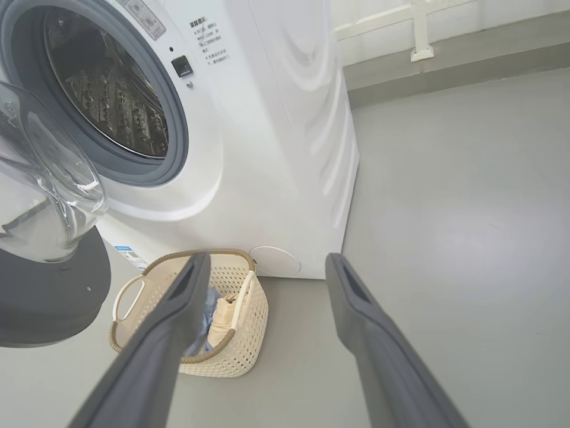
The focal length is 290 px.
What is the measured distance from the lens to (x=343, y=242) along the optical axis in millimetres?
688

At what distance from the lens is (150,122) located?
1.949ft

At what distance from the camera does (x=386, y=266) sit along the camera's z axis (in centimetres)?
60.4

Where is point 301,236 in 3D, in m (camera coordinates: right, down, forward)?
(0.028, 0.039, 0.513)

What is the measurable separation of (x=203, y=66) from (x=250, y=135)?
0.095m

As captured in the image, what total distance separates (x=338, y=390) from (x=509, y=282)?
1.104 ft

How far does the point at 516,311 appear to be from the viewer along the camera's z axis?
1.530 ft

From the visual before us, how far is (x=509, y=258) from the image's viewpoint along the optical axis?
532 millimetres

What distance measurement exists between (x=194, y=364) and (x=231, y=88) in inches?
15.59

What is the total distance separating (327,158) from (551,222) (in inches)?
16.67

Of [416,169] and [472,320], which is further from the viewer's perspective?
[416,169]

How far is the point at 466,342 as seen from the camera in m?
0.455

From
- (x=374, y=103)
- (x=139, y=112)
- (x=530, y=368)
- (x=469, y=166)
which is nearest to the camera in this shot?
(x=530, y=368)

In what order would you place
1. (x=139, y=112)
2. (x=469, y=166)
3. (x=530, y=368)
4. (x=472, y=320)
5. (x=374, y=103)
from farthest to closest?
(x=374, y=103) > (x=469, y=166) > (x=139, y=112) > (x=472, y=320) > (x=530, y=368)

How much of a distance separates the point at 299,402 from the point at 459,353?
0.260m

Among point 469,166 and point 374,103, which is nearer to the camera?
point 469,166

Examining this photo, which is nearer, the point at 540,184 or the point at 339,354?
the point at 339,354

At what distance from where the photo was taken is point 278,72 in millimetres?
396

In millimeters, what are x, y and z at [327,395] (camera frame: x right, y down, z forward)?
(69, 293, 456)

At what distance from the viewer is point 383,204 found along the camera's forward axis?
736 mm

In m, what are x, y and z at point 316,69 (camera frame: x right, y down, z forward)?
(0.054, -0.254, 0.541)

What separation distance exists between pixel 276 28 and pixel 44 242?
0.397 meters

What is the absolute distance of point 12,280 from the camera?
26.2cm
